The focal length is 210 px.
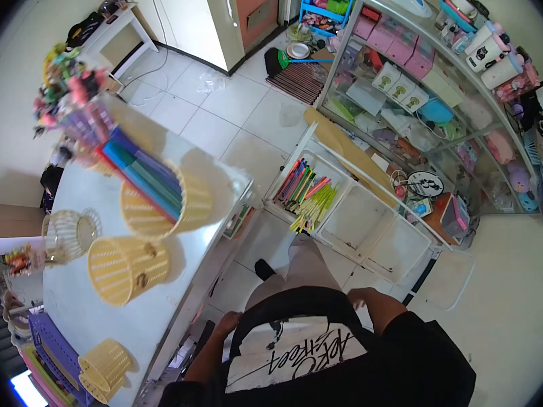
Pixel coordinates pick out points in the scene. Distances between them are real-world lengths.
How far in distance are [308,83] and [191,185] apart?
4.689 ft

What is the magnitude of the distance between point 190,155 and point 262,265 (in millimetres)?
1098

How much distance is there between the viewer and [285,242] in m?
1.402

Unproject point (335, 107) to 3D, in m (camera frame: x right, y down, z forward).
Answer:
(0.411, -0.617, 1.201)

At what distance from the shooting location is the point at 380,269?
3.076 ft

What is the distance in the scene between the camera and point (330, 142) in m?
1.267

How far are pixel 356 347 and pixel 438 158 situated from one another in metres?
1.558

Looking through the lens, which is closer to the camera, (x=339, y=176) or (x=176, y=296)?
(x=176, y=296)

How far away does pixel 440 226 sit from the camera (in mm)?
1063

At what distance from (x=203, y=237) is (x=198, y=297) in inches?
21.45

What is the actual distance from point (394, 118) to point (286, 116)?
0.699m

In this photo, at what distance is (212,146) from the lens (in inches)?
54.92

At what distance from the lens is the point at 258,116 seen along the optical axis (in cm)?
137.3

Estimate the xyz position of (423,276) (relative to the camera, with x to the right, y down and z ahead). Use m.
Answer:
(1.163, 0.575, 1.224)

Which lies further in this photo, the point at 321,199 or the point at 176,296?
the point at 321,199

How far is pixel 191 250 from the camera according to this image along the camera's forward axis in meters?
0.280

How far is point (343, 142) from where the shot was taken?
121.4 centimetres

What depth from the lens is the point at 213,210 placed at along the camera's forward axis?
0.918 ft

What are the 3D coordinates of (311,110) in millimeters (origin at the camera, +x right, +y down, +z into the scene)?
(261, -614, 1271)

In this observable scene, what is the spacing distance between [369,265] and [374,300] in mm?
444
